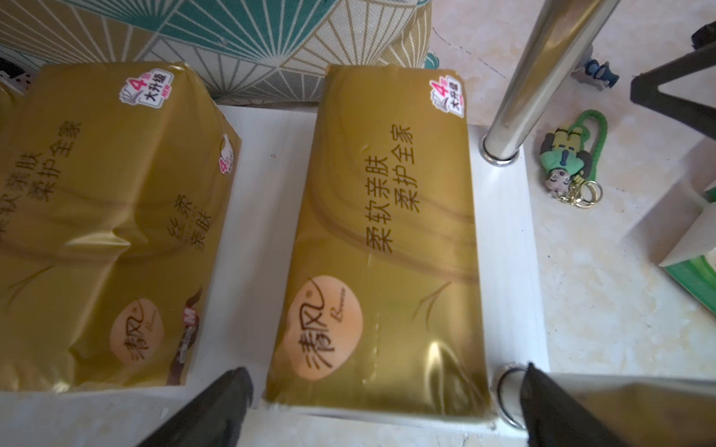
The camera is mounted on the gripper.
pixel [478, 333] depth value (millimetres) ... 100
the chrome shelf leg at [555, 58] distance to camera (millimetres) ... 139
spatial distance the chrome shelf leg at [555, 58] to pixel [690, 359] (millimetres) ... 252
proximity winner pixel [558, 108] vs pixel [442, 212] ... pixel [442, 212]
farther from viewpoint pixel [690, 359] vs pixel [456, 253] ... pixel [690, 359]
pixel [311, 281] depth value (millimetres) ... 110
